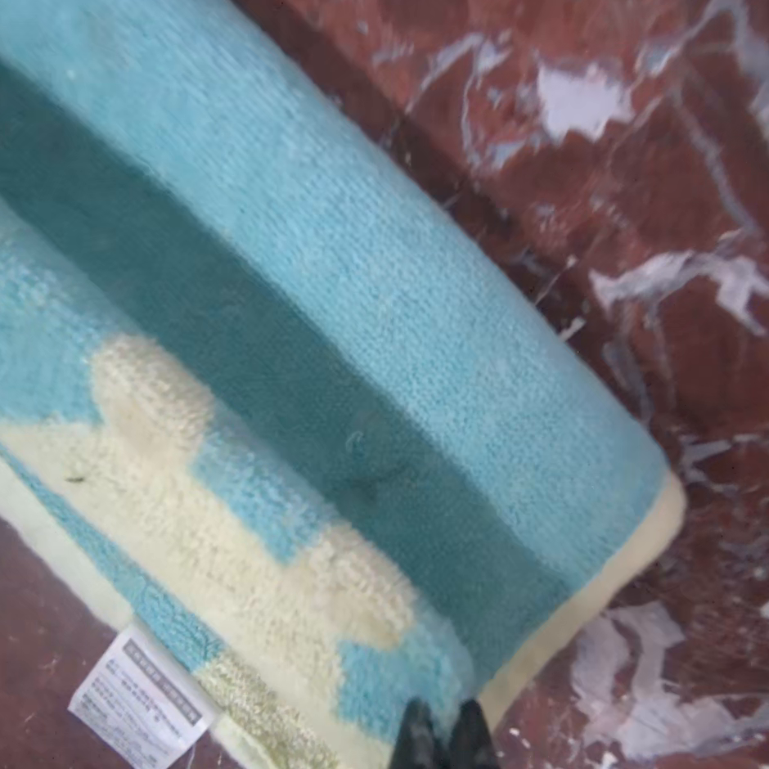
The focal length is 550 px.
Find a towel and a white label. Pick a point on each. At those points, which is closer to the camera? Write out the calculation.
Towel: pixel (182, 295), depth ≈ 12.0 cm
White label: pixel (139, 711), depth ≈ 14.9 cm
Compare the depths: 12.0 < 14.9
Closer to the camera: towel
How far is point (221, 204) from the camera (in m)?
0.119
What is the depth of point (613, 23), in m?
0.120
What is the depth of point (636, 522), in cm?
11.5
